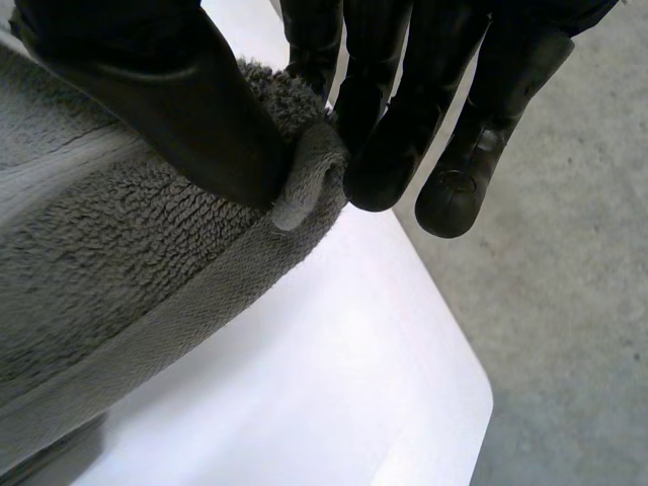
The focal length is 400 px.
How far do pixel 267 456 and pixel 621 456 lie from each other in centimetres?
58.5

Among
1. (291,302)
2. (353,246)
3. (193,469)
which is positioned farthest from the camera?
(353,246)

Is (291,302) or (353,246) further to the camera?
(353,246)

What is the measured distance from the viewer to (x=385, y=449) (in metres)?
0.421

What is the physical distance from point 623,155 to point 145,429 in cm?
60.6

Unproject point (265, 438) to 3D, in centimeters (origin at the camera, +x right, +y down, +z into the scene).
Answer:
(-4.5, 16.5, 32.8)

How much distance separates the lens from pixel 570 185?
1.787ft

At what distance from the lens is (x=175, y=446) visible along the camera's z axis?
276mm

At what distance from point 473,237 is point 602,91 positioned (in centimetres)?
25.5

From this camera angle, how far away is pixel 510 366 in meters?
0.651

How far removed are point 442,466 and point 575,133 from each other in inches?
18.15

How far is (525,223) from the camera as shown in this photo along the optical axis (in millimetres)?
587

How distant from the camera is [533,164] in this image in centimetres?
56.3

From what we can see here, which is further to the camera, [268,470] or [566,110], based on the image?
[566,110]

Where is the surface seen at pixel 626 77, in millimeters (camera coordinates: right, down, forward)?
(375, -199, 484)

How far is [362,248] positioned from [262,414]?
0.291 meters

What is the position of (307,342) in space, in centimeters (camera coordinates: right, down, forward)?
(-1.3, 10.5, 40.6)

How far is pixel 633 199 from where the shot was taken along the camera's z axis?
0.511 m

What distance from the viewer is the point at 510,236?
60.4 centimetres

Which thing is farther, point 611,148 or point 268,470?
point 611,148

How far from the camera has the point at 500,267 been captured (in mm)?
623

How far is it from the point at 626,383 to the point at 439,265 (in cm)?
30.7

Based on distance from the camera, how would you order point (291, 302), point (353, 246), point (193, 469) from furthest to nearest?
point (353, 246) → point (291, 302) → point (193, 469)
